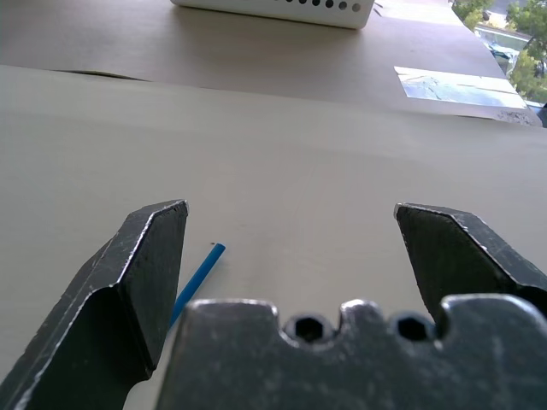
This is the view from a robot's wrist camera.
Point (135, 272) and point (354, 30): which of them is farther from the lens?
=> point (354, 30)
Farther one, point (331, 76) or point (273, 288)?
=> point (331, 76)
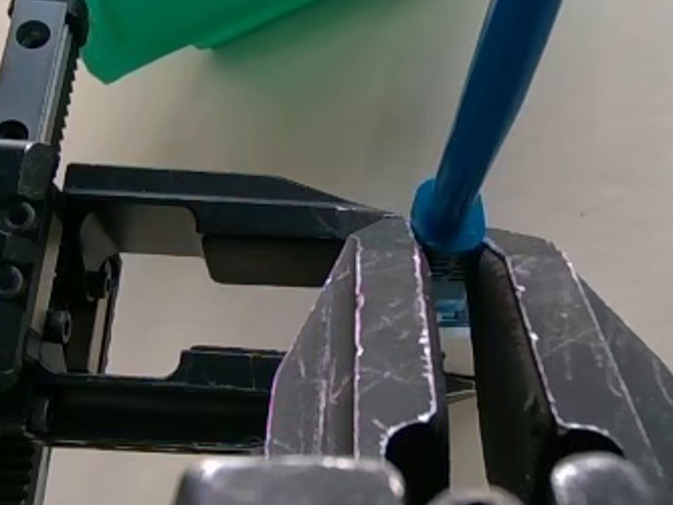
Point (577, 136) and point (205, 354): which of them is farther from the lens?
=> point (577, 136)
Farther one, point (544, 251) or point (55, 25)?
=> point (55, 25)
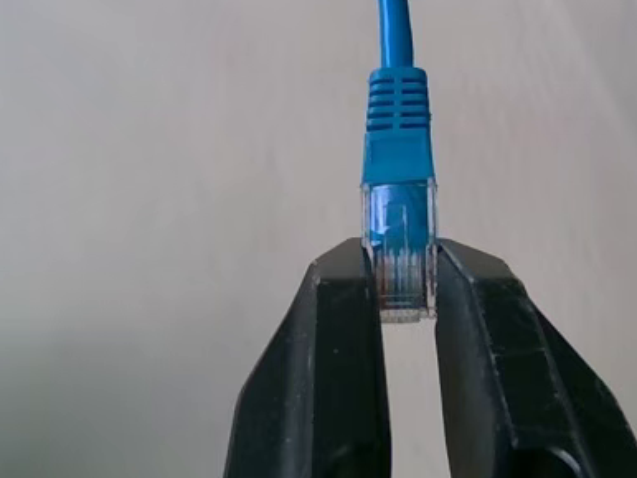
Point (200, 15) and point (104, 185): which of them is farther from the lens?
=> point (200, 15)
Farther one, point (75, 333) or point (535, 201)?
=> point (535, 201)
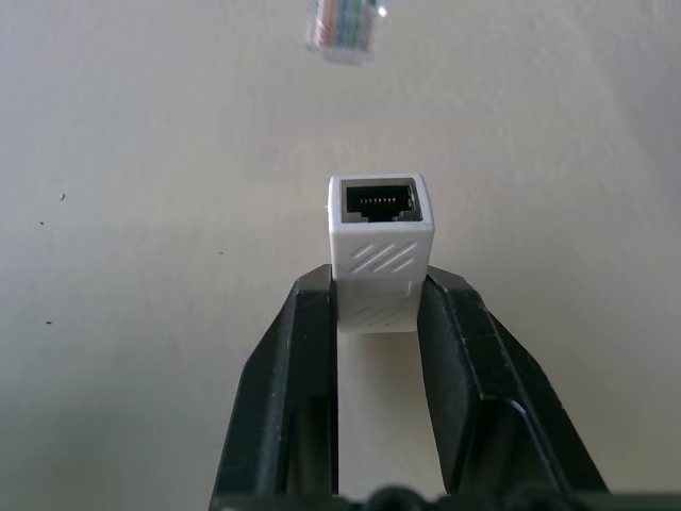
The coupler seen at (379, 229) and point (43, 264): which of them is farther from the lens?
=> point (43, 264)
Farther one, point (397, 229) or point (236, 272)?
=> point (236, 272)
